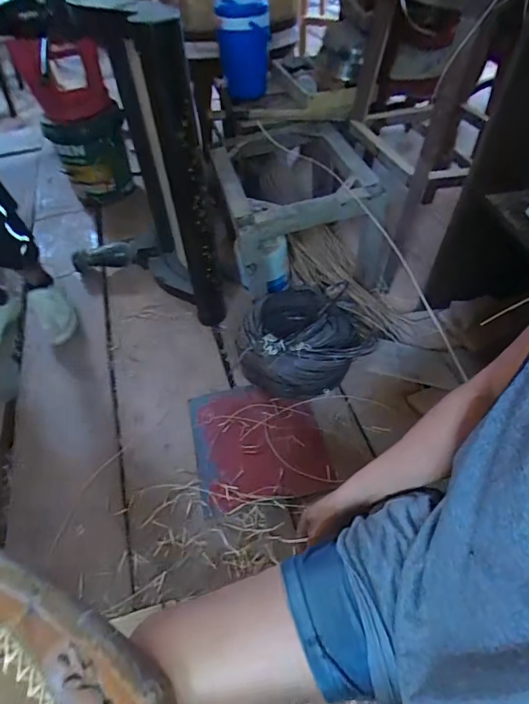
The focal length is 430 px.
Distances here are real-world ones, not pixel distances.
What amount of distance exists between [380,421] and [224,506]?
421mm

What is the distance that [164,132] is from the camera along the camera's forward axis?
850mm

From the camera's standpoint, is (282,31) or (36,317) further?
(282,31)

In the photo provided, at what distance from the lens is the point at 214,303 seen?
126.5 cm

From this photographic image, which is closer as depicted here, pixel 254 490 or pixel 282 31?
pixel 254 490

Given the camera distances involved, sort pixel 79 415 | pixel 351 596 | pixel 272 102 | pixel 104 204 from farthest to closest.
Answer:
pixel 104 204 → pixel 272 102 → pixel 79 415 → pixel 351 596

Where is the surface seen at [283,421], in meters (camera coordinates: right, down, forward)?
(0.046, 0.172, 1.066)

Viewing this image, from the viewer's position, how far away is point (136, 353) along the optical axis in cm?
122.2

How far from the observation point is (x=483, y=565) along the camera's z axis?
12.73 inches

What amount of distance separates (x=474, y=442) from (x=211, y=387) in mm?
845

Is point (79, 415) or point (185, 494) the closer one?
point (185, 494)

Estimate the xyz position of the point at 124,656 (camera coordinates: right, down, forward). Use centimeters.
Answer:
(-11.5, 25.1, 35.4)

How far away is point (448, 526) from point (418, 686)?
130mm

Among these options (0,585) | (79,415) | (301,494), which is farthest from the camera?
(79,415)

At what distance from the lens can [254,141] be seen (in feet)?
4.16

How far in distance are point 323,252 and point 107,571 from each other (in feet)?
3.52

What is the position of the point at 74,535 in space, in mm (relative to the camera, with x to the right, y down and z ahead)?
(-402, 390, 911)

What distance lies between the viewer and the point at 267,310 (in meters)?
1.14

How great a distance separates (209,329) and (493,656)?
1.05 meters

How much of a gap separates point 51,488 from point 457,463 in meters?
0.90

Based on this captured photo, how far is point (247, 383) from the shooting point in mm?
1132

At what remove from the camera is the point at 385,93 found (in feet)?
4.55

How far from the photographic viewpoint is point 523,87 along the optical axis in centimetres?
82.0
